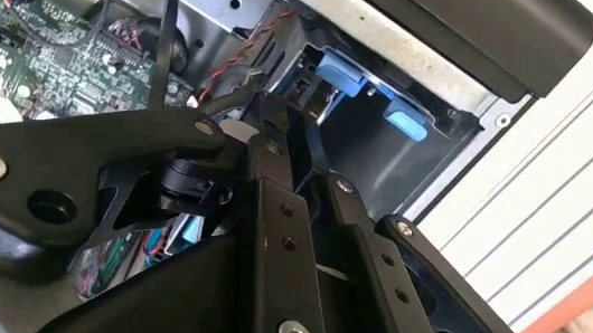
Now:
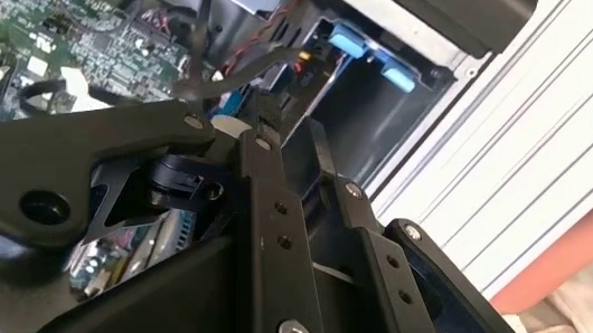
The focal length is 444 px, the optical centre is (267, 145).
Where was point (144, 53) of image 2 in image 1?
[112, 70]
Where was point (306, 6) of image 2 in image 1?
[293, 24]
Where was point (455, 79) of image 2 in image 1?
[482, 128]
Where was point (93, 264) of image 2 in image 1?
hidden
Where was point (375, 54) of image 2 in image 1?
[377, 88]
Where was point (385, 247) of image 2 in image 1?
on the gripper
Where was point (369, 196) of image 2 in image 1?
hidden
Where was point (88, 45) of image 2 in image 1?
[49, 59]
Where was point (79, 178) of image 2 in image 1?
on the gripper
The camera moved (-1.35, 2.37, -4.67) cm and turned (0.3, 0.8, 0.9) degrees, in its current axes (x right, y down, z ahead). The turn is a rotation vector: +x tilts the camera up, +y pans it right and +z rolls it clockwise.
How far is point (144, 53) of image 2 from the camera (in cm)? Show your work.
Same point in image 1: (112, 70)
Lens distortion: small
Corrected for the turn = (112, 70) rotated by (-0.3, -0.8, -0.9) degrees = (104, 75)
Parallax in x = 104 - 144 = -40 px
Pixels from centre = 104 - 267 = -163 px
Depth = (focal length * move right - pixels from centre * move ahead) / parallax = (444 * (-1.35) - (-163) * (-4.67)) / (-40) = (-599.4 - 761.21) / (-40) = -1360.61 / (-40) = 34.0 cm
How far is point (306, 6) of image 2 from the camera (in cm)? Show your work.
Same point in image 1: (293, 24)
Lens distortion: small
Corrected for the turn = (293, 24) rotated by (-0.3, -0.8, -0.9) degrees = (285, 26)
Parallax in x = 285 - 306 = -21 px
Pixels from centre = 285 - 267 = 18 px
Depth = (focal length * move right - pixels from centre * move ahead) / parallax = (444 * (-1.35) - 18 * (-4.67)) / (-21) = (-599.4 - (-84.06)) / (-21) = -515.34 / (-21) = 24.5 cm
